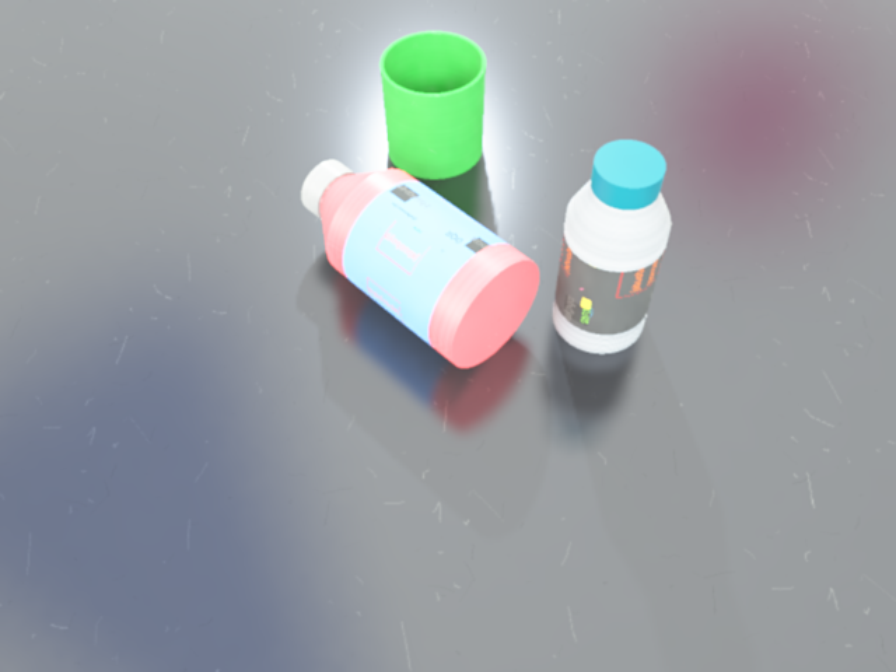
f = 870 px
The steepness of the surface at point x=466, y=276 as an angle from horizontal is 20 degrees.
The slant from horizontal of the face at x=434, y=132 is 90 degrees.
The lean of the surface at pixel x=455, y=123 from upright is 0 degrees.
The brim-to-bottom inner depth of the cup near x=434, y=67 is 2.1 inches.
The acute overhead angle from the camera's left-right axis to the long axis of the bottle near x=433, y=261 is 45 degrees.
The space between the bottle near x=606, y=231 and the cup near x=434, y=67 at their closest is 4.1 inches.
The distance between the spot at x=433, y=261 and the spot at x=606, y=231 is 3.1 inches.
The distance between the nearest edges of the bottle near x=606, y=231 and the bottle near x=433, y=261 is 0.4 inches.
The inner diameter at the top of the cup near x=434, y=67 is 2.2 inches.
